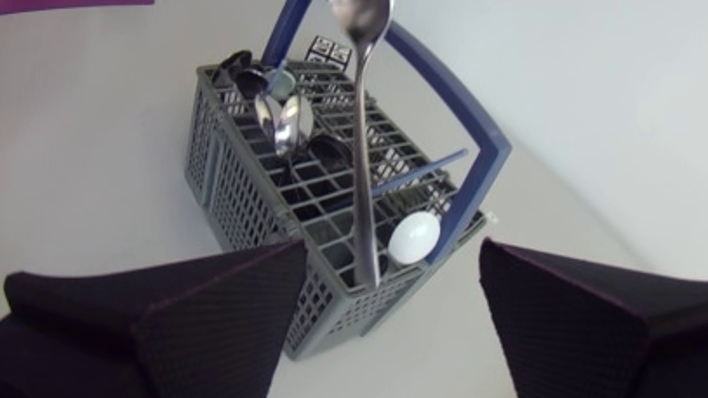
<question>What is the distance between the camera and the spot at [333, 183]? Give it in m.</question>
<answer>about 0.256 m</answer>
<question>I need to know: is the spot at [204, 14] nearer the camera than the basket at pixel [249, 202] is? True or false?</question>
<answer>false</answer>
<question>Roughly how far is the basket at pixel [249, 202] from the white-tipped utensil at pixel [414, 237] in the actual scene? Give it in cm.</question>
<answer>about 11.7 cm</answer>
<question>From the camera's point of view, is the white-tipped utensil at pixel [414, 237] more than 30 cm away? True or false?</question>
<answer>false</answer>
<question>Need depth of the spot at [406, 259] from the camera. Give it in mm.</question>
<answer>about 229 mm</answer>
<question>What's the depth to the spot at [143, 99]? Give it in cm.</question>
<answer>about 40.6 cm</answer>
